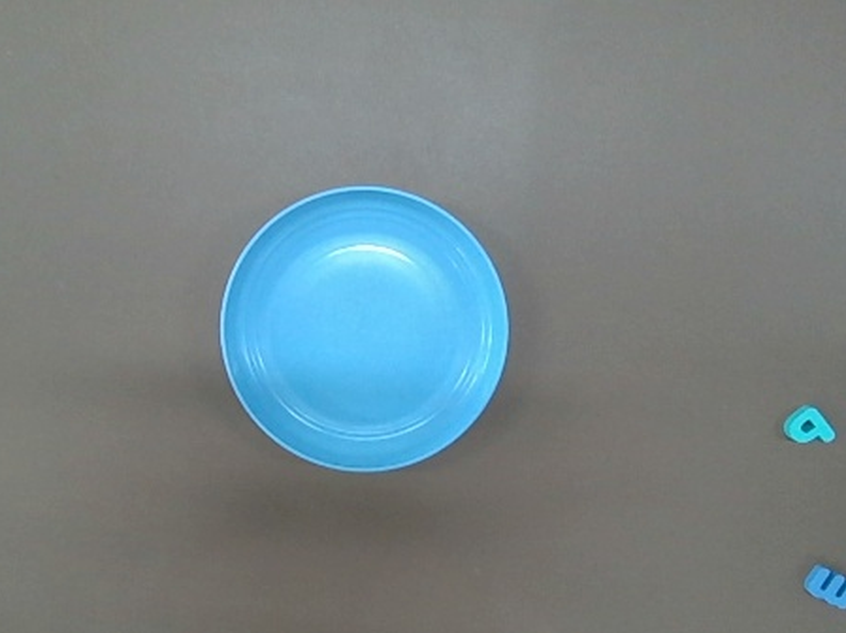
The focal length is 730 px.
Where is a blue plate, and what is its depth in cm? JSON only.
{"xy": [364, 319], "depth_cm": 51.6}
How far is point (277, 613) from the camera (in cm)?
57.4
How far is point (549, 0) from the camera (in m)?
0.473
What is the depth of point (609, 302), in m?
0.515
